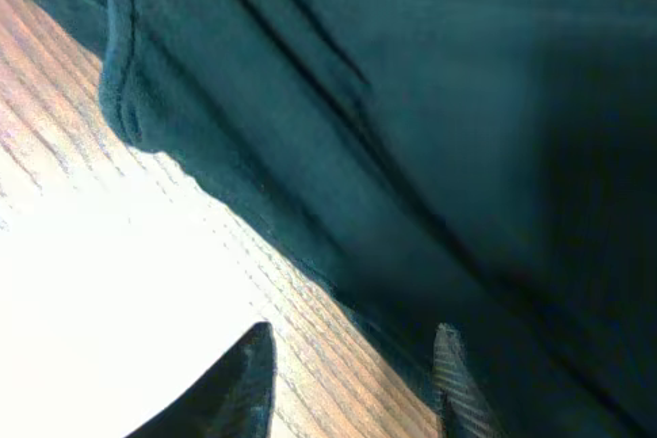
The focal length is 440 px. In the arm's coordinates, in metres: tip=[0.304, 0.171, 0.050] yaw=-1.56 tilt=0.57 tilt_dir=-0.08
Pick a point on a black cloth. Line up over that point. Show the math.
Black cloth: at (486, 125)
Where the gripper would land: (344, 318)
Gap right in the image ≈ 0.053 m
Gap up in the image ≈ 0.070 m
Image right, in the arm's axes = (cos(yaw), sin(yaw)) = (cos(-1.56), sin(-1.56)) = (0.011, -1.000)
Image up, in the arm's axes = (-sin(yaw), cos(yaw)) = (1.000, 0.011)
Move = gap right * image right + gap up * image up = 0.053 * (0.011, -1.000) + 0.070 * (1.000, 0.011) = (0.071, -0.052) m
New position = tip + move = (0.304, 0.171) + (0.071, -0.052) = (0.375, 0.119) m
Distance to move = sqrt(0.071^2 + (-0.052)^2) = 0.088 m
Lined up before the move (within 0.02 m)? 0.088 >= 0.02, so no
